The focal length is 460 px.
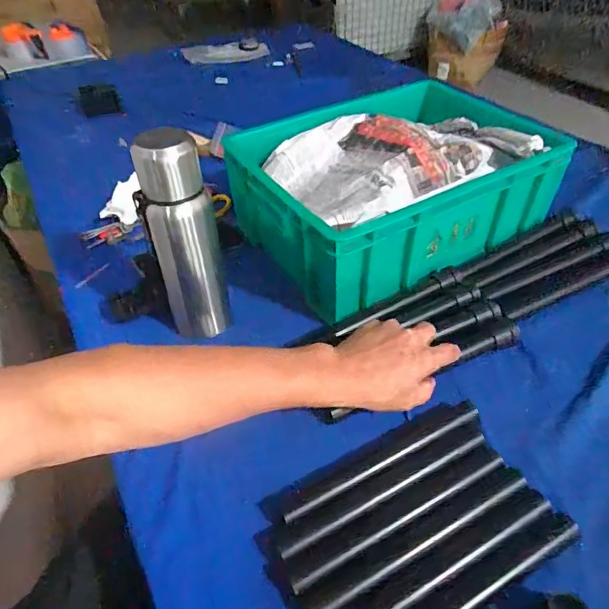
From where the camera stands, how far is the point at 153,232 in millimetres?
485

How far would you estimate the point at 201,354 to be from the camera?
387mm

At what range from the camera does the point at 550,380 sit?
0.51 metres

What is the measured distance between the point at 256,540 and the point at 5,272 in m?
1.09

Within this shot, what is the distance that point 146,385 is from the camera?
0.36 meters

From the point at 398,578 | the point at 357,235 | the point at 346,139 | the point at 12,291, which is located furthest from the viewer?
the point at 12,291

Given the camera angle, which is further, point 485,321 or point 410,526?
point 485,321

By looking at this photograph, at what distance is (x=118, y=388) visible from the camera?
0.35 meters

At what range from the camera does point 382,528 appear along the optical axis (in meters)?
0.39

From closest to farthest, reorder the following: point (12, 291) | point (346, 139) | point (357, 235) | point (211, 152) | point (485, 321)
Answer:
point (357, 235)
point (485, 321)
point (346, 139)
point (211, 152)
point (12, 291)

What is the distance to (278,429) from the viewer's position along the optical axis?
1.583 ft

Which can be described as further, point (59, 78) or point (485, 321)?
point (59, 78)

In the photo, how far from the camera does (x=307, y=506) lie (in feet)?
1.35

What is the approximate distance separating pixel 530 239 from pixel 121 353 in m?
0.57

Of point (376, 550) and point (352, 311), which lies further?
point (352, 311)

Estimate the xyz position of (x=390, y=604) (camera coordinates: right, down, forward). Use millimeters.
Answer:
(66, 229, 354)

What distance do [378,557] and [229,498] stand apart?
14.8 centimetres

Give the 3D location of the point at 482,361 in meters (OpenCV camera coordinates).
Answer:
(0.200, 0.065, 0.522)

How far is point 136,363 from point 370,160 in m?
0.43

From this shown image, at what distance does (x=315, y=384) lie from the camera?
418 mm

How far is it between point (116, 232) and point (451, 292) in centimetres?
51.0

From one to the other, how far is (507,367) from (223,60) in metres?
1.22

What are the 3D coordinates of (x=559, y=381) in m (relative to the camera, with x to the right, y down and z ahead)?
(0.278, 0.084, 0.506)
